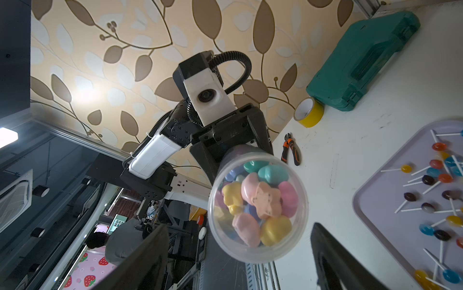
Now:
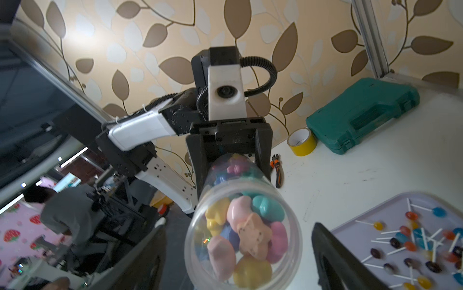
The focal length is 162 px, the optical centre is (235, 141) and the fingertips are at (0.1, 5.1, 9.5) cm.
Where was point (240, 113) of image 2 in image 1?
[229, 108]
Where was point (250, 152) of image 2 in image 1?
[251, 139]
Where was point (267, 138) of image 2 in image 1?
[259, 119]
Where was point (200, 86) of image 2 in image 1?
[188, 98]
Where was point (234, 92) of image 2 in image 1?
[213, 93]
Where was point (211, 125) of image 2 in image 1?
[208, 129]
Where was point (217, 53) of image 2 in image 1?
[187, 66]
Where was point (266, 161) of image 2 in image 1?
[264, 140]
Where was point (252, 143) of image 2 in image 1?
[249, 130]
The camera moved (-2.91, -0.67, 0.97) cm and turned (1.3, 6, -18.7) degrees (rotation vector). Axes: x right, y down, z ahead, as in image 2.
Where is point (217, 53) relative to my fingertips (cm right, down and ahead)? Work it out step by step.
Same point in image 1: (187, 66)
Lens distortion: small, but non-square pixels can throw off triangulation
Depth by eye ≈ 17.2 cm
Right of the camera ≈ -1.9 cm
Down from the camera ≈ -8.7 cm
From the fingertips = (right, down, depth) - fingertips = (-1.9, -8.7, 17.2) - (0.1, 5.1, 9.5) = (-2.0, -13.8, 7.7) cm
Between the fingers? no
